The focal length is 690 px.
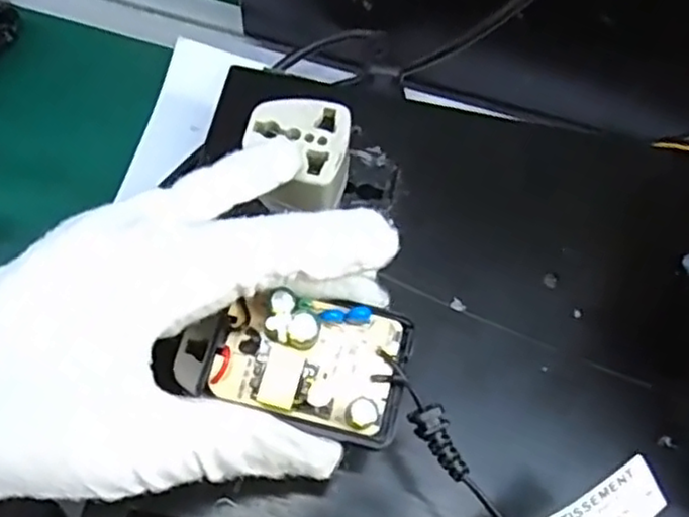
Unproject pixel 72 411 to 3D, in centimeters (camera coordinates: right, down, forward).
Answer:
(-7.0, 3.9, 17.9)

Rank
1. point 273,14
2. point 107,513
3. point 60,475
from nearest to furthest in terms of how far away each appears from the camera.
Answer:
point 60,475, point 107,513, point 273,14

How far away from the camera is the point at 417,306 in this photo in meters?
0.269

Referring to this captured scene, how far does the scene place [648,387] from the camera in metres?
0.262

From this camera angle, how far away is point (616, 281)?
280 millimetres

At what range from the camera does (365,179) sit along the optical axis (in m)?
0.286

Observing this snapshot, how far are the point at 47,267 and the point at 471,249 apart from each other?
16.2cm

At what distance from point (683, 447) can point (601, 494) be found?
0.081 metres

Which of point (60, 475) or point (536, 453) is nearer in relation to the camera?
point (60, 475)

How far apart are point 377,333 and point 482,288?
8.1 centimetres

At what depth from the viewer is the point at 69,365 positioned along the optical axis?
180 mm

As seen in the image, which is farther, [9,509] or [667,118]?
[667,118]

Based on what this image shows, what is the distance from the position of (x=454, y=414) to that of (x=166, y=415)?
0.113 metres

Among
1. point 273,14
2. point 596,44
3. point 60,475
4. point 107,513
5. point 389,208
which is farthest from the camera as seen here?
point 273,14

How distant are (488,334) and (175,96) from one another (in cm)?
21.1

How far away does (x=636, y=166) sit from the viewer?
0.302 m

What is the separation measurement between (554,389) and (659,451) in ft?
0.140

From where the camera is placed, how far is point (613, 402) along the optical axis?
259 mm

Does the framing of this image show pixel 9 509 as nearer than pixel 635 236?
Yes

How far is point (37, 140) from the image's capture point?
37.8 centimetres

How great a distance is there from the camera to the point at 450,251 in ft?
0.918

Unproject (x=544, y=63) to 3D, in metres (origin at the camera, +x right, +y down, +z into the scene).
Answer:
(0.100, -0.098, 0.347)

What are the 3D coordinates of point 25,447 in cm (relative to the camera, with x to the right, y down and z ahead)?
(-8.2, 4.9, 17.8)
